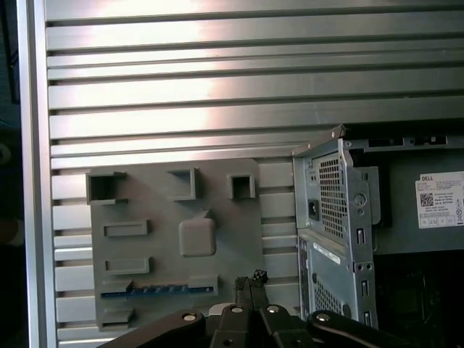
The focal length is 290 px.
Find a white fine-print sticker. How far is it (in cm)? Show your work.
Position in the image: (438, 190)
Opposite edges: (439, 173), (442, 226)
Span in the image = √((442 - 439)² + (226 - 173)²) = 53 px
Actual span ≈ 4.2 cm
Distance from the camera = focal length × actual span / span in the image = 290 × 4.2 / 53 = 23.0 cm
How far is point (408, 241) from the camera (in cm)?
22.3
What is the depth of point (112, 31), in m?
0.384
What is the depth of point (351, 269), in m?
0.211
